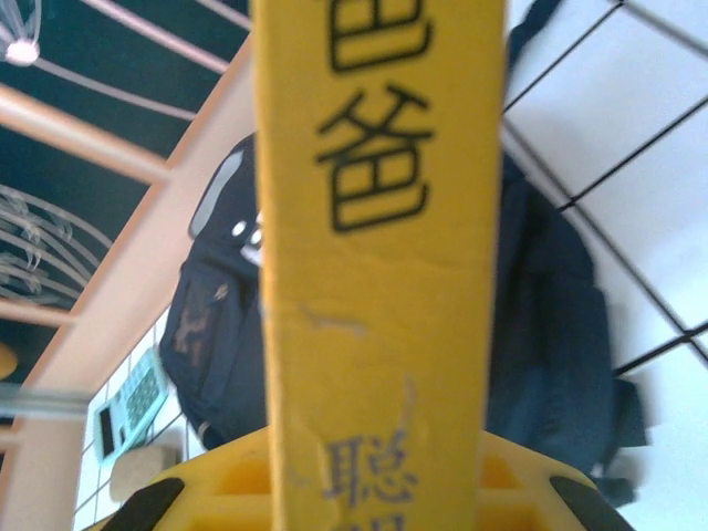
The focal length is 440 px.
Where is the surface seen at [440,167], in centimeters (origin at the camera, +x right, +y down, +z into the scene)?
(1.0, -1.2, 5.0)

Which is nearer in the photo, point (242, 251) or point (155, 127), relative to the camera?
point (242, 251)

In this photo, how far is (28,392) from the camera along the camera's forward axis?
2.728 ft

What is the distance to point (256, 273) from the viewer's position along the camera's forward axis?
0.393 meters

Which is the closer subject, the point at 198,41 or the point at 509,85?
the point at 509,85

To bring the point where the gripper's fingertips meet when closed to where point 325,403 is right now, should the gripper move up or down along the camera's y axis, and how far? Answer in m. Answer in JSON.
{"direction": "up", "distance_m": 0.018}

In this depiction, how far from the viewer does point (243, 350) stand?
0.365 meters

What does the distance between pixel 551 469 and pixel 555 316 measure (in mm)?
181

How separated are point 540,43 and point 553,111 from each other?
0.065 m

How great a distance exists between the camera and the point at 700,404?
0.658 ft

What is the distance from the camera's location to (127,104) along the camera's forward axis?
0.487m

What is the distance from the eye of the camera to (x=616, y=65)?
27.7 cm

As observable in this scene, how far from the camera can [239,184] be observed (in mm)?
473

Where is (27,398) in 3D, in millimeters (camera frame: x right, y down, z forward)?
(-623, 245, 825)

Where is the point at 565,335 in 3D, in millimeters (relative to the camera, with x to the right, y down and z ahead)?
(109, 34, 224)

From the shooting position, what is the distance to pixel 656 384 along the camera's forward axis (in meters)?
0.215

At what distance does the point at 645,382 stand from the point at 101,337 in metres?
0.811

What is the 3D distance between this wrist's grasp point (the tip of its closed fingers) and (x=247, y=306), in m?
0.306

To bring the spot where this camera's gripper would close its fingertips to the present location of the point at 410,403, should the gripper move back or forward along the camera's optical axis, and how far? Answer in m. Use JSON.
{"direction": "back", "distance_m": 0.039}

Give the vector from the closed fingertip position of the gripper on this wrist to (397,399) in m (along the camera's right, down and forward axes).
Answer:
(0.003, -0.018, -0.039)

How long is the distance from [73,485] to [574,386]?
924 mm

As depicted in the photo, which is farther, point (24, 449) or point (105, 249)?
point (24, 449)

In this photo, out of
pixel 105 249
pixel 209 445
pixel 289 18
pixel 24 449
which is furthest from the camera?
pixel 24 449

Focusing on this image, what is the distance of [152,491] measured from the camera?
2.37 inches

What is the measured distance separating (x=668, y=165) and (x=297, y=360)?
0.268 m

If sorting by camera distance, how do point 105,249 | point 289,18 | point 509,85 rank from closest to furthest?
point 289,18
point 509,85
point 105,249

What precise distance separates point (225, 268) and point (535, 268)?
0.297 metres
